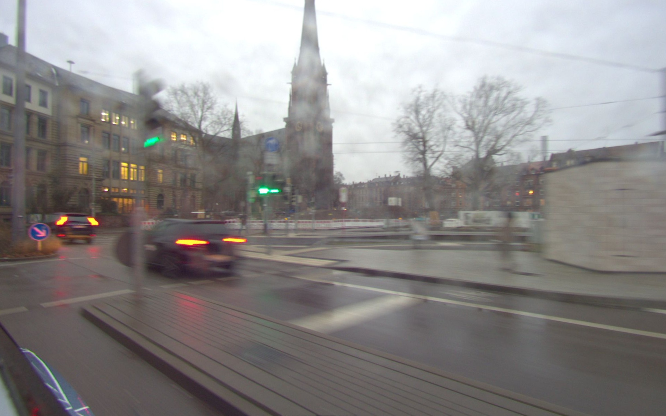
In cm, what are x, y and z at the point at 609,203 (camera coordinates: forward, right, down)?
(872, 709, -8)

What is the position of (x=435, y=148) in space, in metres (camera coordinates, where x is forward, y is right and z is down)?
(48.26, 15.05, -7.94)

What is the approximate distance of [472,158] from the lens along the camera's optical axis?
160 ft

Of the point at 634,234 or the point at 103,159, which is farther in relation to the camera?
the point at 103,159

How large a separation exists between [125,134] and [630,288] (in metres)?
67.3

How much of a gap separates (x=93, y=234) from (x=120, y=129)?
48.4 metres

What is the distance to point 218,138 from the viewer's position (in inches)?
2179

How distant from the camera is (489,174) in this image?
152 feet

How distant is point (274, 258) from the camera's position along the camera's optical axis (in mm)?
13007

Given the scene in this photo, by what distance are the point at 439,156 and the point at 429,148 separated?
2.63 m

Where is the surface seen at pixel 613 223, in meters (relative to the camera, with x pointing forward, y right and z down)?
(8.69, 7.18, 0.41)

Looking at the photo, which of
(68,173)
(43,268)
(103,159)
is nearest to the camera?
(43,268)

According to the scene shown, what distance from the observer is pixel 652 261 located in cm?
857

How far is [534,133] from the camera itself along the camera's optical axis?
154 ft

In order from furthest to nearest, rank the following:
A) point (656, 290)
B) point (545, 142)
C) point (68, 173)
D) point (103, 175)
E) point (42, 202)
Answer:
point (103, 175)
point (68, 173)
point (42, 202)
point (545, 142)
point (656, 290)

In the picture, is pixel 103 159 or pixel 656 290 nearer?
pixel 656 290

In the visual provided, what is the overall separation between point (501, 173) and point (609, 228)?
4928cm

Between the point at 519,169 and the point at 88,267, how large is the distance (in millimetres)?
46658

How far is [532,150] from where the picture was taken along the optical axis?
4925 cm

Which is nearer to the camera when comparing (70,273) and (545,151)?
(70,273)

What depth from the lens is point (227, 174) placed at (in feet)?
191

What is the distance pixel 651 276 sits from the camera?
8.50 m

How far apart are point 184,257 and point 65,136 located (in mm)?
55036
